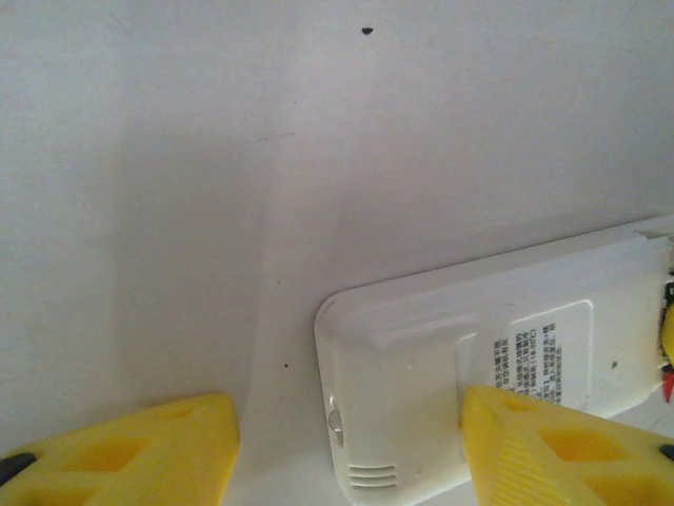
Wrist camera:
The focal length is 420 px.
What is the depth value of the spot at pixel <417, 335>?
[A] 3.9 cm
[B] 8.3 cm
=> [B]
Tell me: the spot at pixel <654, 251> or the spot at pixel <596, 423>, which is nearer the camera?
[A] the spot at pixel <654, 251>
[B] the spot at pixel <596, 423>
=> [B]
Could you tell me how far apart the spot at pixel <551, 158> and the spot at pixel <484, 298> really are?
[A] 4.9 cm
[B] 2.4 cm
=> [A]
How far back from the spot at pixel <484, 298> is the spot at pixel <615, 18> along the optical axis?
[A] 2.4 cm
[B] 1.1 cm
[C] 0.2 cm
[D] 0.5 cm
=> [A]
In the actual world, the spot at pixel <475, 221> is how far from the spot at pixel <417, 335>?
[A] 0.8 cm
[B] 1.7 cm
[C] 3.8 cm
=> [C]
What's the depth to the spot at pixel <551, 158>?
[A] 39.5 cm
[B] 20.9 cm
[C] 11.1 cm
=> [C]
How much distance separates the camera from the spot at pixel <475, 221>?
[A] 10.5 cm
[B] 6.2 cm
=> [A]
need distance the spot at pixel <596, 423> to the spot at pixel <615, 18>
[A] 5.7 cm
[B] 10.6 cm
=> [B]
